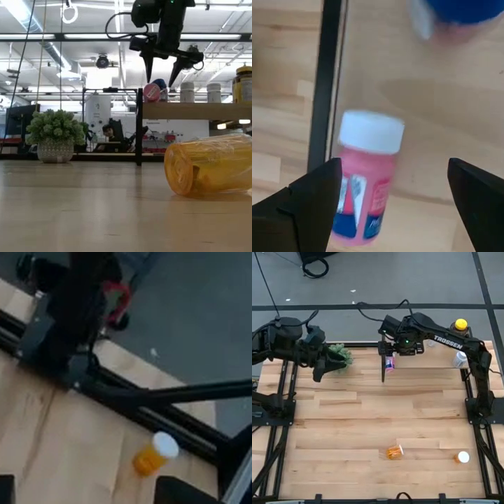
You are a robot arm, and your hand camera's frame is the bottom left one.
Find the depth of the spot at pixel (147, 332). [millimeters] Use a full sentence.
In this image, the depth of the spot at pixel (147, 332) is roughly 2991 millimeters.
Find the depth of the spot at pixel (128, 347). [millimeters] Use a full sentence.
In this image, the depth of the spot at pixel (128, 347) is roughly 2755 millimeters.
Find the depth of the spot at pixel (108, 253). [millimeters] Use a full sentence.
In this image, the depth of the spot at pixel (108, 253) is roughly 579 millimeters.
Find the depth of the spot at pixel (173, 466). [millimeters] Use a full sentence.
In this image, the depth of the spot at pixel (173, 466) is roughly 810 millimeters.
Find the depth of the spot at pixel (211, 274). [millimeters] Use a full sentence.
In this image, the depth of the spot at pixel (211, 274) is roughly 4237 millimeters.
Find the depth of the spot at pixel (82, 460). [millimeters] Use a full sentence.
In this image, the depth of the spot at pixel (82, 460) is roughly 695 millimeters.
